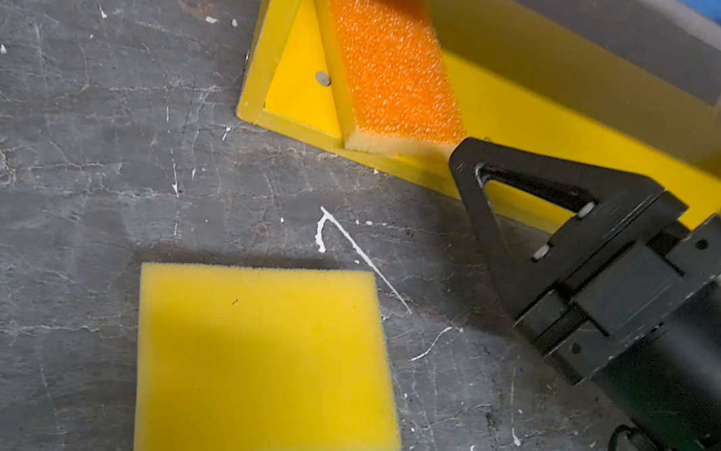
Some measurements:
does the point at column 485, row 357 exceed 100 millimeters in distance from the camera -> yes
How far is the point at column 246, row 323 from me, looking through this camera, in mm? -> 164 millimeters
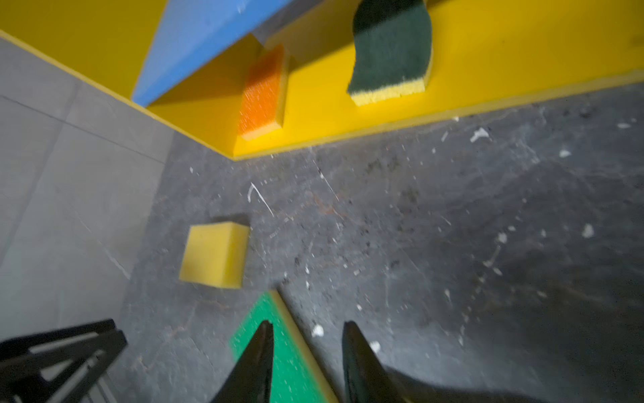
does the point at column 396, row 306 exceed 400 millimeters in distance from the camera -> no
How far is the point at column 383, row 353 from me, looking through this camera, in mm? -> 168 millimeters
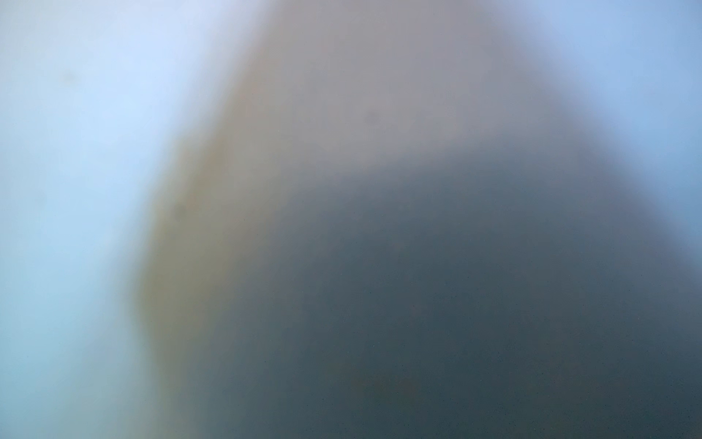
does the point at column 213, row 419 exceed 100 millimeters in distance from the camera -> no
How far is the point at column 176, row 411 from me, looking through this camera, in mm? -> 59 millimeters
